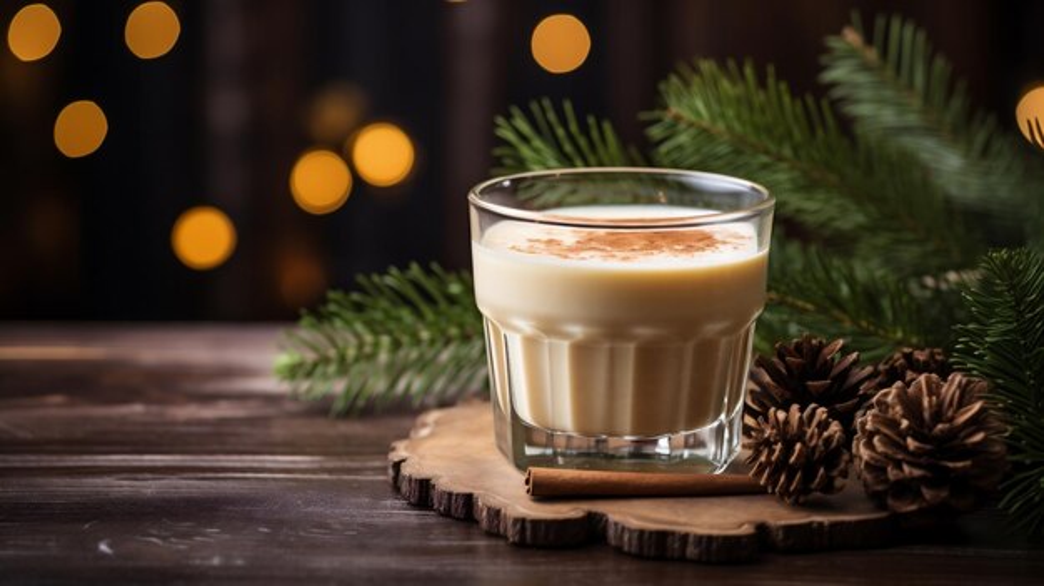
**Question:** Judging from the image, how far is the clear glass tumbler located at (619, 313) from the wooden slice coaster located at (629, 523)?
**Answer:** about 6.0cm

**Question:** Longest side of the cinnamon stick located at (634, 483) — how long?
**Answer:** about 6.4cm

**Question:** How wide does the hand have to open to take the pine cone located at (929, 444)?
**Answer:** about 3.9cm

